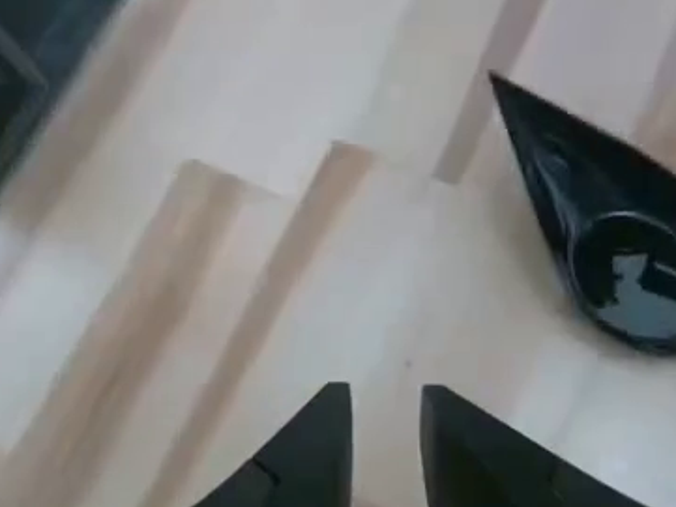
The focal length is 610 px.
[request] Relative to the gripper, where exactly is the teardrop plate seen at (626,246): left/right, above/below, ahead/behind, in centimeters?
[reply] Right 7.6 cm, then up 1.0 cm, then forward 7.6 cm
